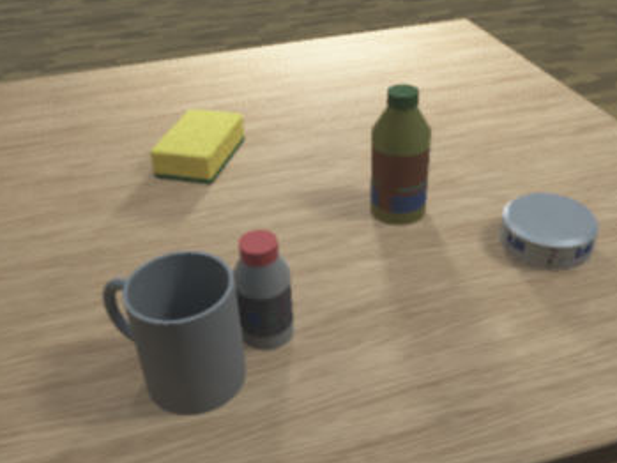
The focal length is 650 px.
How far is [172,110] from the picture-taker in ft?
2.976

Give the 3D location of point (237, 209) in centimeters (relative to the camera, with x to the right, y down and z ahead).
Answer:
(-7.6, -2.4, 70.2)

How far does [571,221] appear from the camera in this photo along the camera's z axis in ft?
1.971

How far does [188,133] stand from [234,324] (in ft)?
1.189

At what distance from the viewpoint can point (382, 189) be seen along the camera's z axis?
0.649 meters

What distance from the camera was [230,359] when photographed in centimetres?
47.7

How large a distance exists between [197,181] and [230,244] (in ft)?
0.418

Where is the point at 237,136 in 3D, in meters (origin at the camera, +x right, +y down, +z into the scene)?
(-0.087, -0.116, 0.801)

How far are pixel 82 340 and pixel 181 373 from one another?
13.9 cm

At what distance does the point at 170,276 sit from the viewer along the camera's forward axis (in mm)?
500

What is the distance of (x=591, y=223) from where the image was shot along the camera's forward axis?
0.597m

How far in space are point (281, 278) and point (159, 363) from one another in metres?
0.110

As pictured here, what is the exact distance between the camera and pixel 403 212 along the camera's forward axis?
2.156 feet

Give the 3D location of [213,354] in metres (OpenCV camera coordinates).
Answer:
(-0.067, 0.086, 0.459)

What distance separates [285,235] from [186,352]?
23.4 cm

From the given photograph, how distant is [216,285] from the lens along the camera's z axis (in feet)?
1.646

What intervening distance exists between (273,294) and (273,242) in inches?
1.57

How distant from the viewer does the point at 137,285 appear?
478mm
